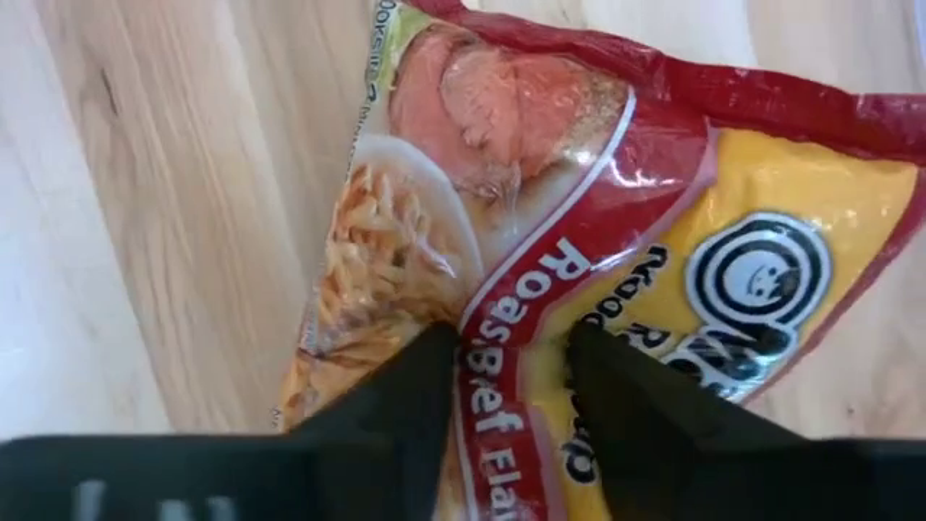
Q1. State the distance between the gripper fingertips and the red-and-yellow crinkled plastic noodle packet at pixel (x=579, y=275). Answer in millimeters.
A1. 33 mm

